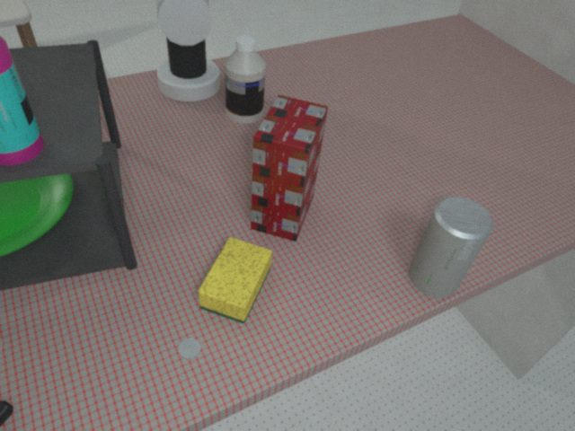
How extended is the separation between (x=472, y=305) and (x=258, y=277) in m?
1.160

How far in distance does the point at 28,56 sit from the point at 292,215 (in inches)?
15.31

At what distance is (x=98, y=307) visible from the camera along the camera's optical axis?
55.4 cm

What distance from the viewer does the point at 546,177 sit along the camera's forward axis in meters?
0.783

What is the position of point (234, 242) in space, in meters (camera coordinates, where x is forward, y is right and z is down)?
(0.588, -0.067, 0.034)

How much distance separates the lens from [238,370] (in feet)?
1.687

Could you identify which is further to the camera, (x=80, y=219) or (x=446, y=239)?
(x=80, y=219)

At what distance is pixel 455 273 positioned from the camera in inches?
21.96

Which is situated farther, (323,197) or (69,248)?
(323,197)

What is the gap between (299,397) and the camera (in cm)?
133.5

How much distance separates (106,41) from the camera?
2614 millimetres

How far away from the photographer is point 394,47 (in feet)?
3.472

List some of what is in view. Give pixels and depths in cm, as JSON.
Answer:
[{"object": "bottle", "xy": [244, 83], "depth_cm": 76.2}, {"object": "sponge", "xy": [235, 280], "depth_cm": 55.0}, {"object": "box", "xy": [286, 165], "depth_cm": 55.4}, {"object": "can", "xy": [449, 246], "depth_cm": 52.8}]

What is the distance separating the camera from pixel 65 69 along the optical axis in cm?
57.8

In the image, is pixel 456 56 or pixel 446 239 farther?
pixel 456 56

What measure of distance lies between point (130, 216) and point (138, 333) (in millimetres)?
184

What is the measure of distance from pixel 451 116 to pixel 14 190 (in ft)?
2.426

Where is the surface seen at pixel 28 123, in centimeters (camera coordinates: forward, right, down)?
(44.5, -24.5, -8.7)
